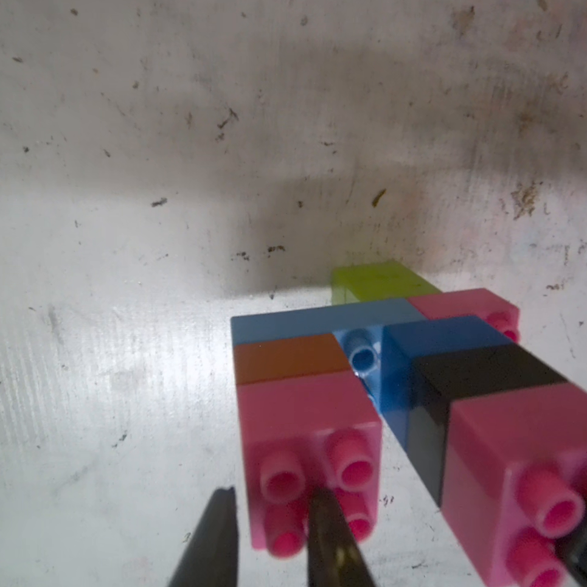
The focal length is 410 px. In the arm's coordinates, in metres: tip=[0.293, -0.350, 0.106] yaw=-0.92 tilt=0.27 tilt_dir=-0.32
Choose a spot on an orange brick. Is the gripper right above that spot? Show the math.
Orange brick: pixel (305, 354)
Spot straight below the gripper: (272, 510)
Error right in the image ≈ 0.015 m
Error up in the image ≈ 0.023 m
Image right, in the arm's axes = (cos(yaw), sin(yaw)) = (cos(-0.92), sin(-0.92)) = (0.606, -0.796)
Image up, in the arm's axes = (-sin(yaw), cos(yaw)) = (0.796, 0.606)
Move = error right * image right + error up * image up = 0.015 * (0.606, -0.796) + 0.023 * (0.796, 0.606) = (0.027, 0.002) m
Target = tip + move = (0.293, -0.350) + (0.027, 0.002) = (0.320, -0.348) m
Distance to move = sqrt(0.027^2 + 0.002^2) = 0.027 m
Lined up (within 0.02 m)? 0.027 >= 0.02, so no
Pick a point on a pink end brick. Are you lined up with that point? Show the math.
Pink end brick: pixel (309, 421)
Spot straight below the gripper: (272, 510)
Error right in the image ≈ 0.008 m
Error up in the image ≈ 0.022 m
Image right, in the arm's axes = (cos(yaw), sin(yaw)) = (cos(-0.92), sin(-0.92)) = (0.606, -0.796)
Image up, in the arm's axes = (-sin(yaw), cos(yaw)) = (0.796, 0.606)
Move = error right * image right + error up * image up = 0.008 * (0.606, -0.796) + 0.022 * (0.796, 0.606) = (0.022, 0.007) m
Target = tip + move = (0.293, -0.350) + (0.022, 0.007) = (0.315, -0.343) m
Distance to move = sqrt(0.022^2 + 0.007^2) = 0.023 m
Lined up (within 0.02 m)? 0.023 >= 0.02, so no
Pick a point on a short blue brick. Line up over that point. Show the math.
Short blue brick: pixel (415, 339)
Spot straight below the gripper: (272, 510)
Error right in the image ≈ 0.047 m
Error up in the image ≈ 0.025 m
Image right, in the arm's axes = (cos(yaw), sin(yaw)) = (cos(-0.92), sin(-0.92)) = (0.606, -0.796)
Image up, in the arm's axes = (-sin(yaw), cos(yaw)) = (0.796, 0.606)
Move = error right * image right + error up * image up = 0.047 * (0.606, -0.796) + 0.025 * (0.796, 0.606) = (0.048, -0.022) m
Target = tip + move = (0.293, -0.350) + (0.048, -0.022) = (0.341, -0.372) m
Distance to move = sqrt(0.048^2 + (-0.022)^2) = 0.053 m
Lined up already (within 0.02 m)? 0.053 >= 0.02, so no
